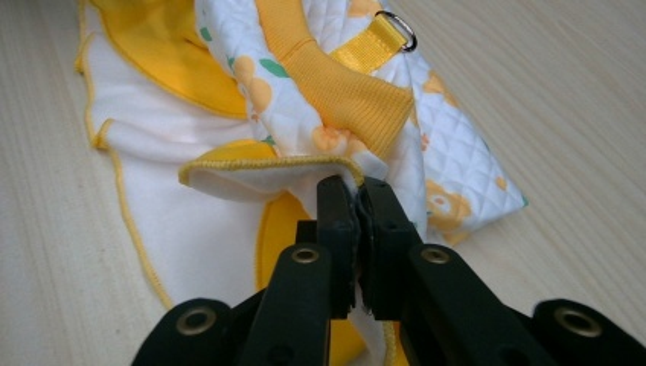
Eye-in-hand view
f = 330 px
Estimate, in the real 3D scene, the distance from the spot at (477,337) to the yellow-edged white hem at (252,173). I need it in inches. ~2.7 inches.
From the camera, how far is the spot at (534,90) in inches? ~8.5 inches.
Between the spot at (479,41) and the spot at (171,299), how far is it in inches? ~9.7 inches.
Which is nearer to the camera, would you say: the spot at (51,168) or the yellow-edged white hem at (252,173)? The yellow-edged white hem at (252,173).
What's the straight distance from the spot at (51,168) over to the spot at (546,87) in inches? ~11.5 inches.
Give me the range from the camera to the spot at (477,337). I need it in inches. ~1.9 inches.
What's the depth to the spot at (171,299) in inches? ~5.5 inches.
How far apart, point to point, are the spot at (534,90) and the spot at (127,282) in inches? ~10.1 inches.
